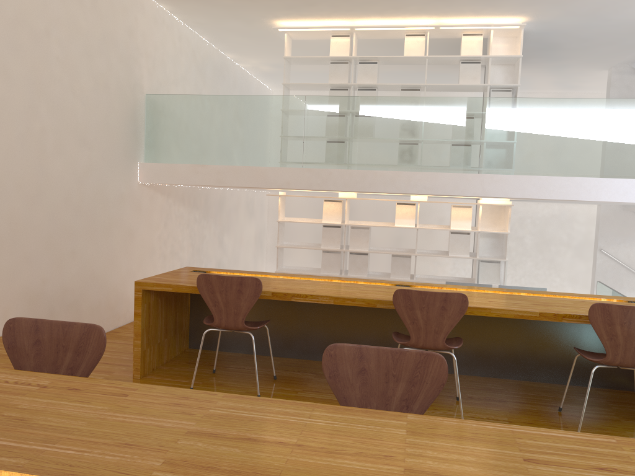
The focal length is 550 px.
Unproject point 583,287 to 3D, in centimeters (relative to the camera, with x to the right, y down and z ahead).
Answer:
(501, 94, 1036)

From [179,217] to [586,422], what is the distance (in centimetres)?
549

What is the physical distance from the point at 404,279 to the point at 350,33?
3144mm

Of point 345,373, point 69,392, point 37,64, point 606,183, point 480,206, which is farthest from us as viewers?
point 480,206

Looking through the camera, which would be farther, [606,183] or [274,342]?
[606,183]

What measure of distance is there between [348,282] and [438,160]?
2492mm

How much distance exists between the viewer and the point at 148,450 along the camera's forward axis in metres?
1.16

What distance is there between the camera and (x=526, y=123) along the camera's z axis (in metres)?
5.43

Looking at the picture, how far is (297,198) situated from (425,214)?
8.45 ft

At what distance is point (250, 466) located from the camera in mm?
1116

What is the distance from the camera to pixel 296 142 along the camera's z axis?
5865mm

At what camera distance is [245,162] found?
5979mm

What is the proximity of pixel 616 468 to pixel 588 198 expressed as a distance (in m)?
4.62

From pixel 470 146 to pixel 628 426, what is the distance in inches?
127

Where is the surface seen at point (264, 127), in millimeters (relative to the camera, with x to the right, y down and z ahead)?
(-570, -1191, 5916)

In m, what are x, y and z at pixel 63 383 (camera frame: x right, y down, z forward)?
(-0.71, 0.41, 1.54)

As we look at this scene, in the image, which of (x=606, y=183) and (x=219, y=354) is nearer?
(x=219, y=354)

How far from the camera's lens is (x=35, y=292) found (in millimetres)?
4550

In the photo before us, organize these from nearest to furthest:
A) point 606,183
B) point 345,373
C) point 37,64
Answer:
1. point 345,373
2. point 37,64
3. point 606,183

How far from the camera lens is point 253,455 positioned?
3.82 ft

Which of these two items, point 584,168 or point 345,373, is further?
point 584,168

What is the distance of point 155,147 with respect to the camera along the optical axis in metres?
6.16

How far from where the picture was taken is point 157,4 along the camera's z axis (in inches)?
248
